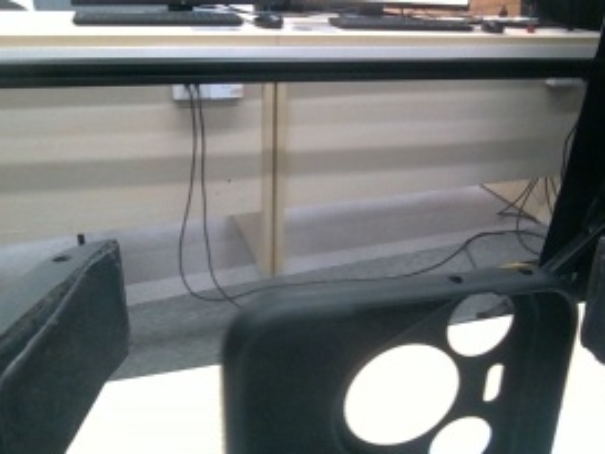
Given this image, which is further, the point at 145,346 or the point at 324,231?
the point at 324,231

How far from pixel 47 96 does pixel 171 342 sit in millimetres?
674

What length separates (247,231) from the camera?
5.228 feet

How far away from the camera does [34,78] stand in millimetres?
749

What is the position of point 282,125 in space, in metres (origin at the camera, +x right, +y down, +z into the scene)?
(-0.055, -0.284, 1.338)

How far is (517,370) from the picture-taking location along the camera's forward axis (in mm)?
110

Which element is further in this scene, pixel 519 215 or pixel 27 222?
pixel 519 215

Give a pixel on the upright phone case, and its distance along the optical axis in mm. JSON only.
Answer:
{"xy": [402, 393], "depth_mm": 308}

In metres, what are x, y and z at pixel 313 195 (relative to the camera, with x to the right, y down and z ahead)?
(0.034, -0.096, 1.495)

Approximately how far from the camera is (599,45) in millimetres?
1109

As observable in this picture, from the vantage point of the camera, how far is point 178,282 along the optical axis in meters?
1.511

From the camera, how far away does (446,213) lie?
1.988 metres

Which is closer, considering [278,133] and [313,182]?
[278,133]

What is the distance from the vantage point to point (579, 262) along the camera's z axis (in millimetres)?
1406

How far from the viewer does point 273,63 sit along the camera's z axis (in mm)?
859

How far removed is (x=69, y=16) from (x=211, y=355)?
103.5 cm

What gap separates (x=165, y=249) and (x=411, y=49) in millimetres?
1064

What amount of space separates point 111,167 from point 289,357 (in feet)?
4.066
